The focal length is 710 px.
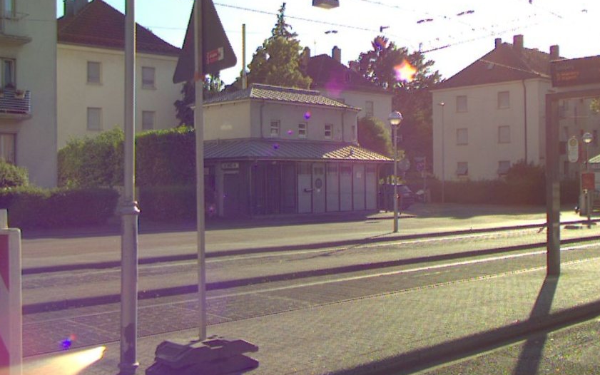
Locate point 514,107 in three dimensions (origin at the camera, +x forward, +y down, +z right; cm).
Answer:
(6183, -657, 1798)

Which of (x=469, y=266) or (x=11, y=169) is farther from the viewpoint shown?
(x=11, y=169)

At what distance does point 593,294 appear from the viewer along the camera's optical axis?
9.08m

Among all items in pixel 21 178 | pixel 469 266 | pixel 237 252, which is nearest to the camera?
pixel 469 266

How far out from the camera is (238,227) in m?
24.7

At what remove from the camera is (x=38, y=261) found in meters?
13.2

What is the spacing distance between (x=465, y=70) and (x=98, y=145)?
42.6 meters

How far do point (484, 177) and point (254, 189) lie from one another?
24.8m

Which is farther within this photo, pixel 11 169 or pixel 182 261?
pixel 11 169

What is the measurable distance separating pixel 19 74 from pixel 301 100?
13.9 meters

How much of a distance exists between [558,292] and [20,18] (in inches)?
950

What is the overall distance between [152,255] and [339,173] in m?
21.2

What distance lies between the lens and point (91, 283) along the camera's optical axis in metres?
10.0

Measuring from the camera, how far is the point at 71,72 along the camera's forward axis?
43824mm

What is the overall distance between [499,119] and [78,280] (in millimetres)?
56492

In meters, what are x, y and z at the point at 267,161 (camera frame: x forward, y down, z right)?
(33.93, -1.22, -1.64)

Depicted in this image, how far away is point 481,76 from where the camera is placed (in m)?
64.7

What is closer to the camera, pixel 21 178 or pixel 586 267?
pixel 586 267

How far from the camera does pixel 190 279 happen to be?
10431 mm

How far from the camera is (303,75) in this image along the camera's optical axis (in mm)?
60592

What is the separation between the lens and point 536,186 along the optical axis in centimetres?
5220

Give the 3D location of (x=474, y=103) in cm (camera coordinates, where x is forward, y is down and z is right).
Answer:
(6428, -720, 1532)

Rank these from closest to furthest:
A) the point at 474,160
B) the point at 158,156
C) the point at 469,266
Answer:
the point at 469,266 < the point at 158,156 < the point at 474,160
